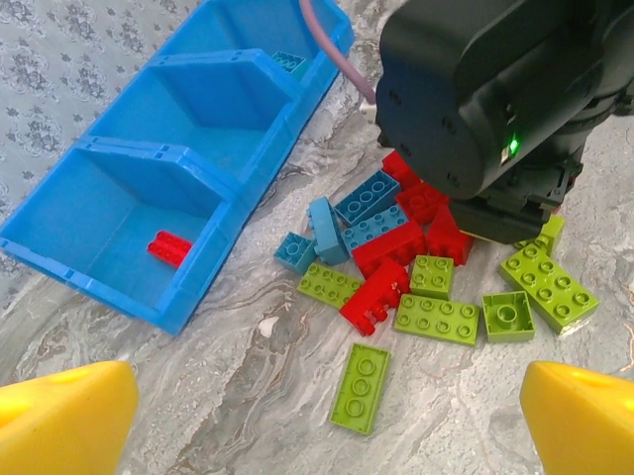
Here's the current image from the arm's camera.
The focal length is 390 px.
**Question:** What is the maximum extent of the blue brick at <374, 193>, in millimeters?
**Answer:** 67 millimeters

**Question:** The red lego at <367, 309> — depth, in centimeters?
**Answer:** 31.5 centimeters

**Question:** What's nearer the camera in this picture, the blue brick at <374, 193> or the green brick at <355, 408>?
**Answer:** the green brick

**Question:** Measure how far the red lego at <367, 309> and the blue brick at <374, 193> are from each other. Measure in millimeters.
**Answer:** 129 millimeters

